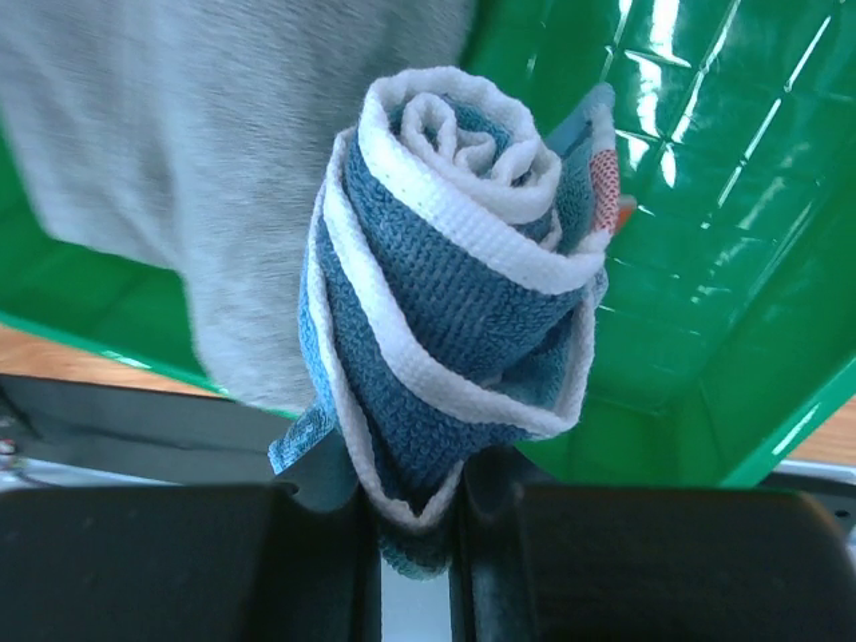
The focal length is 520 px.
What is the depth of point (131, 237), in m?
0.25
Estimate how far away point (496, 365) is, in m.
0.09
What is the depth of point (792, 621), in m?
0.03
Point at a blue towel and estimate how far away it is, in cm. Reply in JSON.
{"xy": [452, 286], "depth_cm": 8.0}
